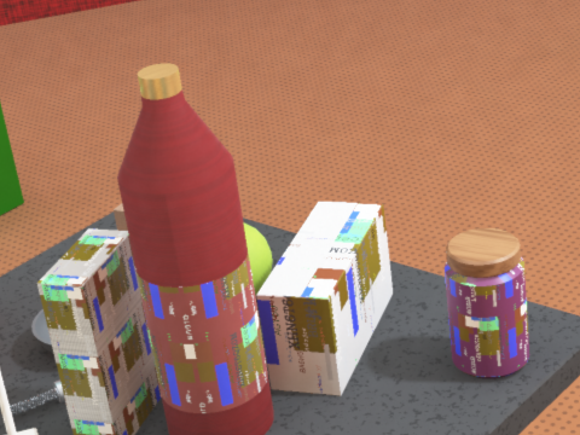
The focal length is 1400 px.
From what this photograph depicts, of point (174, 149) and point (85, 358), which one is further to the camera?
point (85, 358)

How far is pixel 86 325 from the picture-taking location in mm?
1074

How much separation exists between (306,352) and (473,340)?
0.137 meters

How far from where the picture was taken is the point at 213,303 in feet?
3.458

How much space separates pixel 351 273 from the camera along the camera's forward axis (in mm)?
1174

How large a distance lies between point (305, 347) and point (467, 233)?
0.163 m

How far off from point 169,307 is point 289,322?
0.127 meters

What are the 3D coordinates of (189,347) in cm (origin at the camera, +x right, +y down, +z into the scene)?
(-7.7, 9.9, 106.9)

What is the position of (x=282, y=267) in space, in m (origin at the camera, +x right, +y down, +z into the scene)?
(-0.007, 0.042, 1.176)

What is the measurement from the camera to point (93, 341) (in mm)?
1079

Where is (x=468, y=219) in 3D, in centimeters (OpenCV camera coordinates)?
(35.1, 0.4, 274.3)

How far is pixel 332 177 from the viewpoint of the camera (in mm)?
2990

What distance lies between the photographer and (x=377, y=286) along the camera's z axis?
1250mm

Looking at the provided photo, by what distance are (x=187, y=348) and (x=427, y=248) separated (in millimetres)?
1627

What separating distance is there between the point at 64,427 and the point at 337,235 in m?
0.284

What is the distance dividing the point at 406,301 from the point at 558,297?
3.989 feet

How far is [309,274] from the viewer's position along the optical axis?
3.801 feet

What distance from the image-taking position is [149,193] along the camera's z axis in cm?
101.2

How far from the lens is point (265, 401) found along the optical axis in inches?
44.24
